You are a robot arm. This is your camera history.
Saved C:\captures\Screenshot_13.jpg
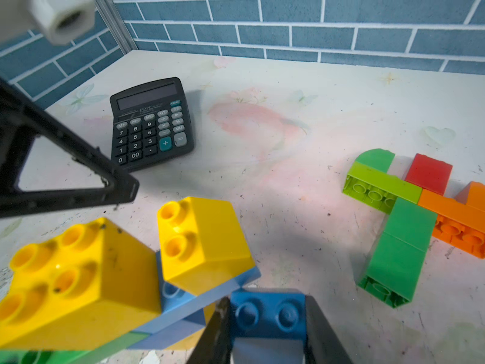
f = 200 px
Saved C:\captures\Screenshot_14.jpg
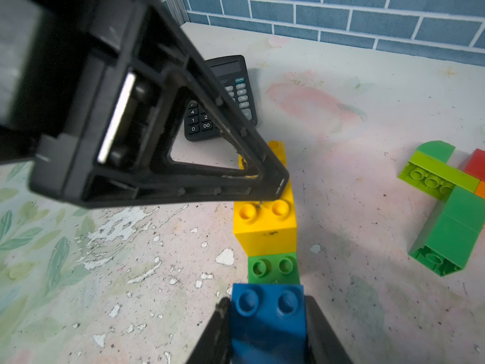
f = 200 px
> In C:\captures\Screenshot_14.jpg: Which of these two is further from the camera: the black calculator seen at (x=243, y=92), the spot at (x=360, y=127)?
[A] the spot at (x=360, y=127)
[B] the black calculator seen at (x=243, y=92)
B
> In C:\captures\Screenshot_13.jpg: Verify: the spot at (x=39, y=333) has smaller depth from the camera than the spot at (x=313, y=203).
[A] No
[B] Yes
B
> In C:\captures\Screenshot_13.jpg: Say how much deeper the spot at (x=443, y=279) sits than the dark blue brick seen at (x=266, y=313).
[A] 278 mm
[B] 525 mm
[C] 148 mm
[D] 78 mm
D
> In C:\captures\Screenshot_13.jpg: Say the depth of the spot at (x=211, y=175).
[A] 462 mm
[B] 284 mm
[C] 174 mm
B
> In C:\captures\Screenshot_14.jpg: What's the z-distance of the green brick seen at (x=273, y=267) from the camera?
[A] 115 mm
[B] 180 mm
A
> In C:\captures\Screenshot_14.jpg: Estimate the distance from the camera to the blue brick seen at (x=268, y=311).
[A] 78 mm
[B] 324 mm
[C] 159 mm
A
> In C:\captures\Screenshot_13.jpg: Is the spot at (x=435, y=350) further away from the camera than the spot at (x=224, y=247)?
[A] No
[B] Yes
B
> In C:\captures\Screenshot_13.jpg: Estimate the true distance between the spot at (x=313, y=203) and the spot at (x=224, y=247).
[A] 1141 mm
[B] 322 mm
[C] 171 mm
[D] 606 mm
C
